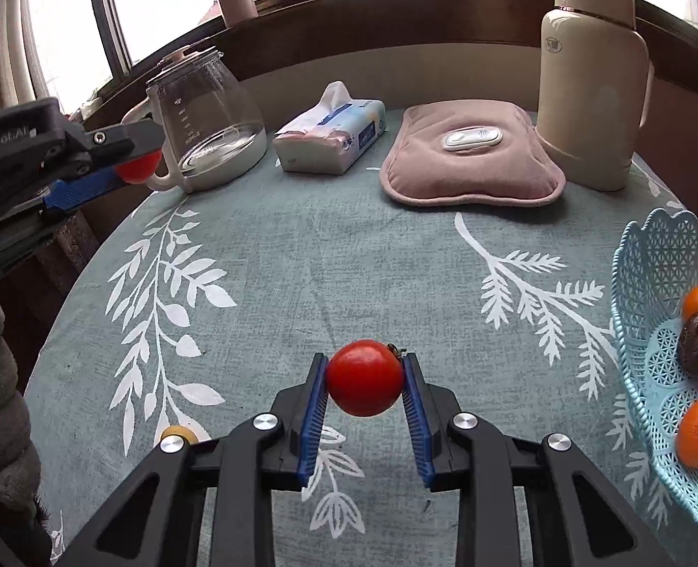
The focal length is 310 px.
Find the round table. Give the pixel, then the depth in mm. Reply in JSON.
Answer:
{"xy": [366, 257], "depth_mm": 235}

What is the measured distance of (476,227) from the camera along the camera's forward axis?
228 millimetres

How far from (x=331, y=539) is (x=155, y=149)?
0.206m

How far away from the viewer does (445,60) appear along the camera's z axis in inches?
15.96

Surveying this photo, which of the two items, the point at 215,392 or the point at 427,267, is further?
the point at 427,267

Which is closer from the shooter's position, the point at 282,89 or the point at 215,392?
the point at 215,392

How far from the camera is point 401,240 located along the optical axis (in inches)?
9.38

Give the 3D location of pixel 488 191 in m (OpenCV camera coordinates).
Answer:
(0.114, -0.076, 0.232)

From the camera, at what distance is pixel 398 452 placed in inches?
5.52

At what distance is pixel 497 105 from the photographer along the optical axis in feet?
0.972

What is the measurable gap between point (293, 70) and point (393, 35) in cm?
18.7

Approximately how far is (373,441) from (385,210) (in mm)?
186

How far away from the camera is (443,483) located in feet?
0.203

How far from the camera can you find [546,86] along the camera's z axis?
8.98 inches

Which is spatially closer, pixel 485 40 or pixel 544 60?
pixel 544 60

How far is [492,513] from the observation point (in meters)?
0.043

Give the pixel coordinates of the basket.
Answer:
[641,257]

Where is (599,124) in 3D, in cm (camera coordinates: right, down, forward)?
(23.9, -15.5, 20.0)

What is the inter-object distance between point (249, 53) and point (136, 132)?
0.493 meters
